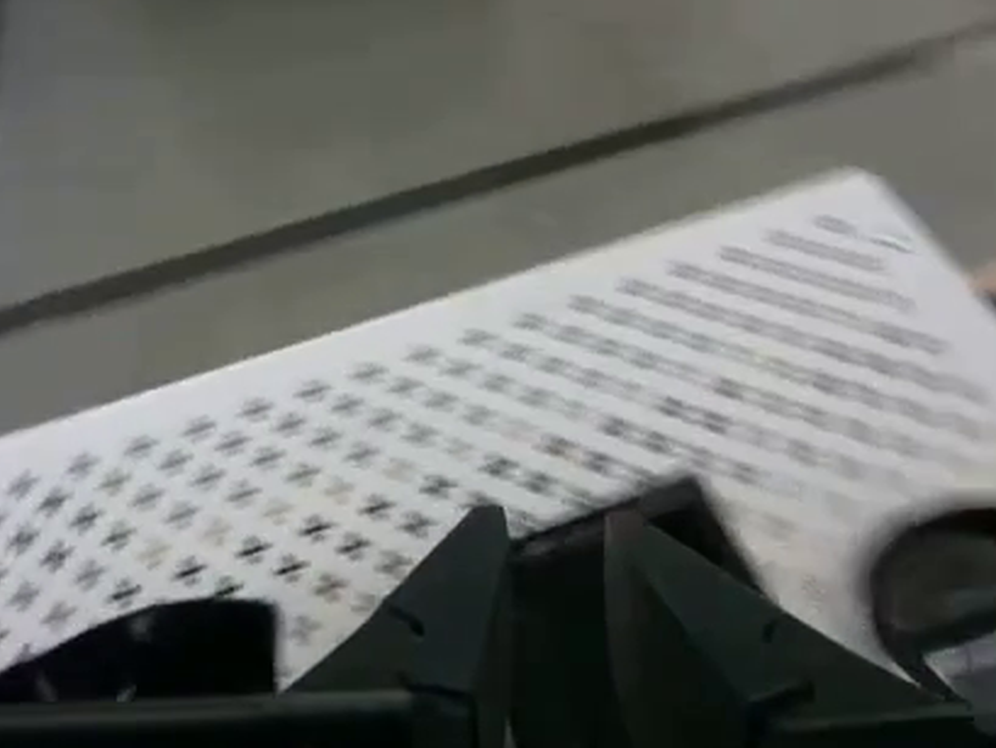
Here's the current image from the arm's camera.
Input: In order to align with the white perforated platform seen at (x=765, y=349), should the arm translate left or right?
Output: Right
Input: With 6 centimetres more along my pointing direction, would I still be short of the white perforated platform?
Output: Yes
